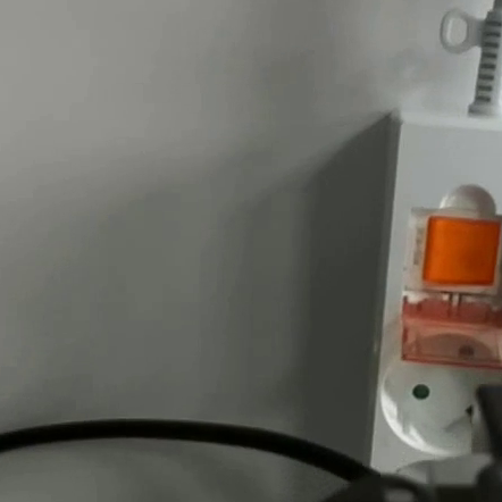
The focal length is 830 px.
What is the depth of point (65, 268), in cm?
29.8
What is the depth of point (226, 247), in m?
0.292
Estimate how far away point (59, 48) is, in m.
0.274
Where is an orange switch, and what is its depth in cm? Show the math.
Pixel: (460, 247)
Opposite edges: (424, 249), (498, 254)
Size in pixels = sqrt((498 - 424)**2 + (254 - 249)**2) = 74 px
Real size ~ 2.2 cm
Distance = focal length * real size / size in pixels = 830 * 2.2 / 74 = 24.7 cm
